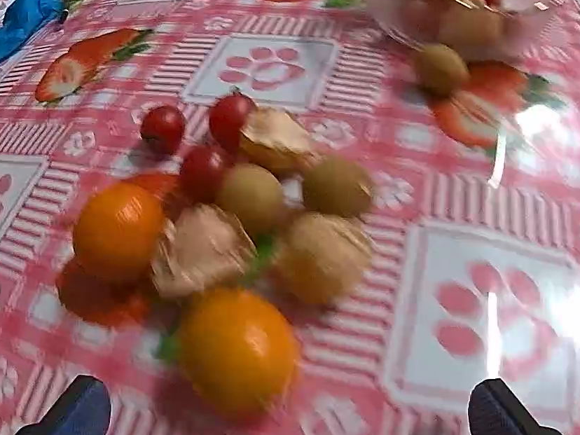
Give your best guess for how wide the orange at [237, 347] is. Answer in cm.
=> 3.1 centimetres
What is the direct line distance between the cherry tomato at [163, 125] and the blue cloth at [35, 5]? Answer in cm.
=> 26.2 centimetres
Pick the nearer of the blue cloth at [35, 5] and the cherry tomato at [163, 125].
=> the cherry tomato
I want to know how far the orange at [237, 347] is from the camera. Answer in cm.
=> 11.0 centimetres
